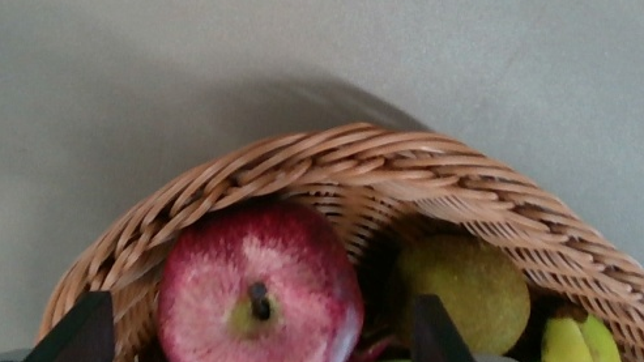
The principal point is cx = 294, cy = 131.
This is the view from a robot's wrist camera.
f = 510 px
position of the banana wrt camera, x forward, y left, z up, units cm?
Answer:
(23.1, -13.2, -10.3)
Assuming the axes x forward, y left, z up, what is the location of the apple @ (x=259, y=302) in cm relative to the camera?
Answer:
(16.4, 1.1, -5.6)
